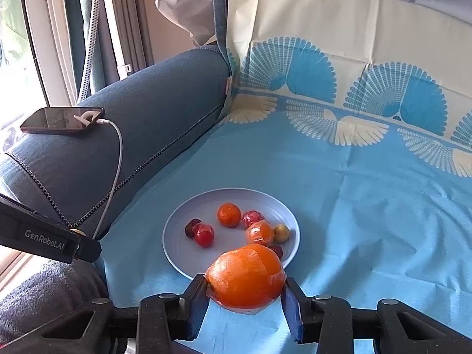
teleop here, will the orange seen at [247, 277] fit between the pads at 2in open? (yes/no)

Yes.

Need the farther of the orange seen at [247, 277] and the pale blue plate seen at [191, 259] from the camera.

The pale blue plate.

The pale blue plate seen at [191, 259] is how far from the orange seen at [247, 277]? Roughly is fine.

31cm.

